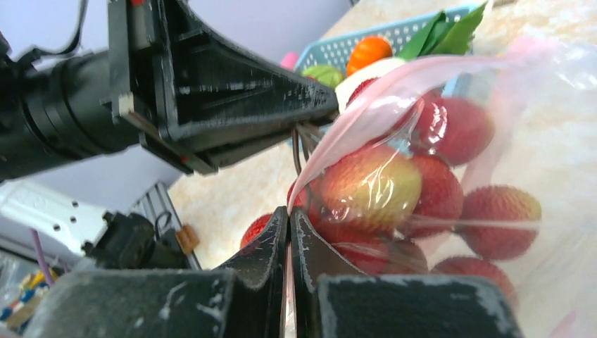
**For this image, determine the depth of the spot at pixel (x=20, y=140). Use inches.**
6.4 inches.

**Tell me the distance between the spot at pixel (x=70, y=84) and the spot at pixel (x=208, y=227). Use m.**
0.429 metres.

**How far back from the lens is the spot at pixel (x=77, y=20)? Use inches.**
22.2 inches.

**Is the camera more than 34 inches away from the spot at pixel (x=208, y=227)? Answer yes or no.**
No.

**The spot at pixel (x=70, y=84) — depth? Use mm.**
158 millimetres.

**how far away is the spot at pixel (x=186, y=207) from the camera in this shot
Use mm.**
639 millimetres.

